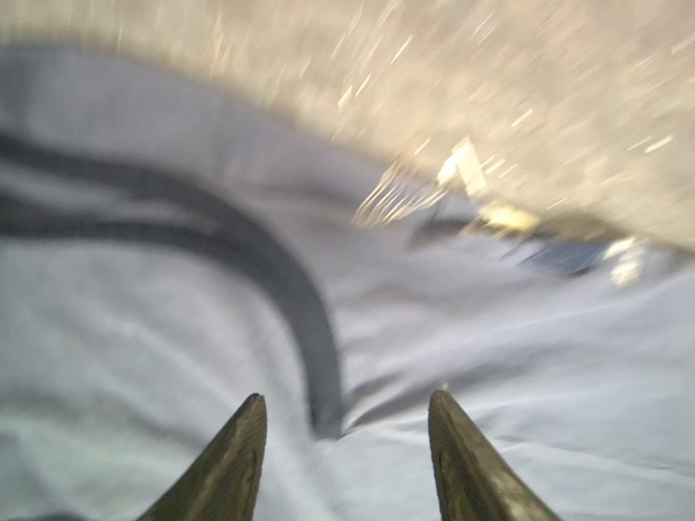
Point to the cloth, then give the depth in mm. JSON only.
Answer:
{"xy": [518, 360], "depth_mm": 204}

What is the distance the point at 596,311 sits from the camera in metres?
0.213

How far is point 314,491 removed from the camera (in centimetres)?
18.6

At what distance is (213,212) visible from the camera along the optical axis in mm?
164

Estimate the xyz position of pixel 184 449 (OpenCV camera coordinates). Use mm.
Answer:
(-94, 102, 171)

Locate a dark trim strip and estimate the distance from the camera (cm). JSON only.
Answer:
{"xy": [315, 307], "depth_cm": 17.8}

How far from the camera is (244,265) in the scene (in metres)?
0.169

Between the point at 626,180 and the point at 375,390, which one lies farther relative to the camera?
the point at 626,180

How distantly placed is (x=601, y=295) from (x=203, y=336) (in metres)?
0.273

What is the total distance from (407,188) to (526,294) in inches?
4.30

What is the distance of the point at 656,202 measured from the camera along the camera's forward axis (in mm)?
218

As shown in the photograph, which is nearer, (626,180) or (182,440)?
(182,440)

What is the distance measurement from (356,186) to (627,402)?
0.840 feet

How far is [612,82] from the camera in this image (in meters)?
0.205

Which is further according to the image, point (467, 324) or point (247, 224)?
point (467, 324)

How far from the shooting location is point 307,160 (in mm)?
171

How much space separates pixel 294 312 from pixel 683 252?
0.979 ft

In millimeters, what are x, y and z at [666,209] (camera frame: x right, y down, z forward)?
(242, -36, 220)

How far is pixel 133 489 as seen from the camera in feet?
0.550
